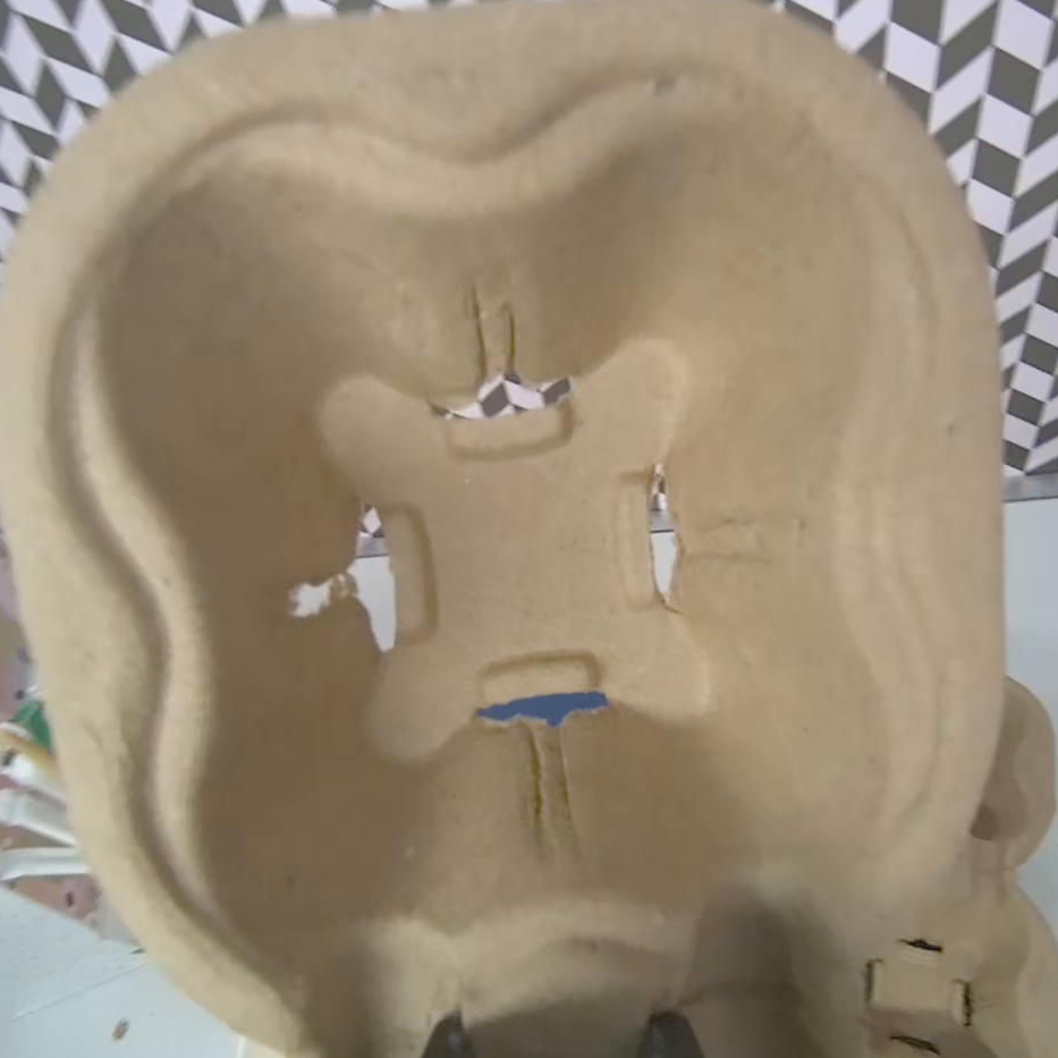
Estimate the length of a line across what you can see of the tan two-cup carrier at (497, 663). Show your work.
Real size ≈ 11.4 cm
Opposite edges: (47, 703), (1004, 620)
Size in the image = √((1004 − 47)² + (703 − 620)²) = 961 px
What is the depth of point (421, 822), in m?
0.120
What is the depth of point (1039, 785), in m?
0.378
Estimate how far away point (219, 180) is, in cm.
8.3
